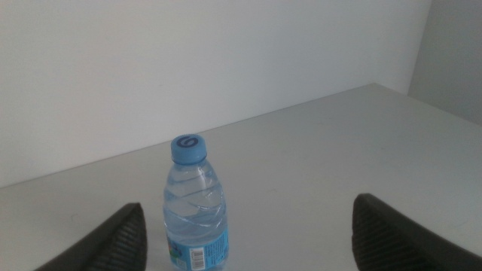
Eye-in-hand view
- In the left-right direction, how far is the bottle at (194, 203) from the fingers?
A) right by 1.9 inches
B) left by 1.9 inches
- B
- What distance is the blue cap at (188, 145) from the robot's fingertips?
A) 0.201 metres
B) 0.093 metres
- A
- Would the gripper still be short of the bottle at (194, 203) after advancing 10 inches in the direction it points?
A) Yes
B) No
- B
